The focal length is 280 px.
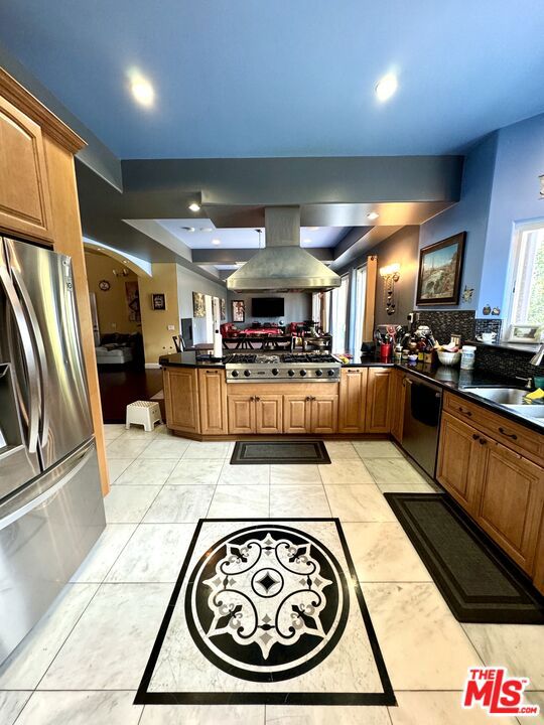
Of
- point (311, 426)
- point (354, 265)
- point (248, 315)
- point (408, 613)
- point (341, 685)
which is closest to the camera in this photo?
point (341, 685)

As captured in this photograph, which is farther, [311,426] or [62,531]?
[311,426]

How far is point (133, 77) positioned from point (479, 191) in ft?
9.50

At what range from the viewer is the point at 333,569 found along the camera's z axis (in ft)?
5.22

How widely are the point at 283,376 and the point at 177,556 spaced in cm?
180

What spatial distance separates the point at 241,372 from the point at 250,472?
3.30 ft

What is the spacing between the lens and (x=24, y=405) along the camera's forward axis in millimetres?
1229

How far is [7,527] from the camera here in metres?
1.14

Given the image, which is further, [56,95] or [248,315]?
[248,315]

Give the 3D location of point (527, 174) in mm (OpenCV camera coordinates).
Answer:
(2043, -1503, 2256)

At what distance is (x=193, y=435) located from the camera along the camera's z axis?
3242 millimetres

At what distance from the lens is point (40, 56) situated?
1665 mm

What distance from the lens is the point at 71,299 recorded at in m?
1.56

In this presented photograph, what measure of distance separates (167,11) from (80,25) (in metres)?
0.48

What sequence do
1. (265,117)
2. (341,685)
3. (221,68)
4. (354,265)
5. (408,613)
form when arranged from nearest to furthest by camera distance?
(341,685), (408,613), (221,68), (265,117), (354,265)

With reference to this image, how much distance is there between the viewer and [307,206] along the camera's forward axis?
3.01 metres

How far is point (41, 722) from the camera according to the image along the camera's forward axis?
39.7 inches

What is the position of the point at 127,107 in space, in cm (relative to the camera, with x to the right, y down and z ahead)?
(-105, -185, 204)

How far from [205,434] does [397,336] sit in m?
2.68

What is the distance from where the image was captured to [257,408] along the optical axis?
309 centimetres

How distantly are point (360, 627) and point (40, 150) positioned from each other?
2.85m

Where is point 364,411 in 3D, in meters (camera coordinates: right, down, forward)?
(1.01, 0.53, 3.09)

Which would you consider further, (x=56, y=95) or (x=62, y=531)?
(x=56, y=95)
